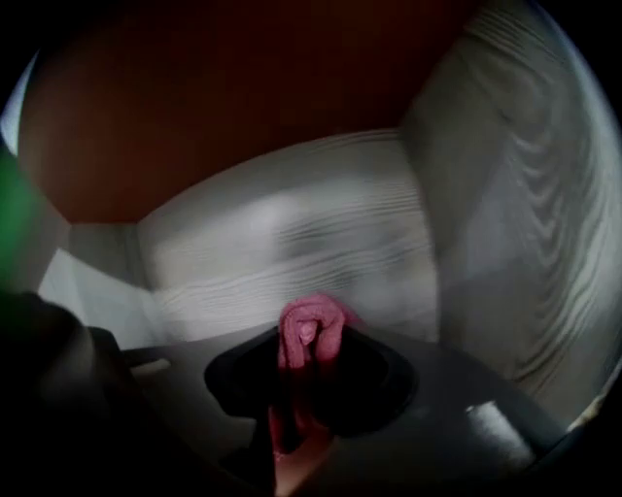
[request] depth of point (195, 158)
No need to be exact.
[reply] 0.08m
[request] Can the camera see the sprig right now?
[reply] no
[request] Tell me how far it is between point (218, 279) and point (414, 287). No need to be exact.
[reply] 0.16m
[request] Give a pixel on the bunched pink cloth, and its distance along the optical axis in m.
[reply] (311, 326), 0.10m
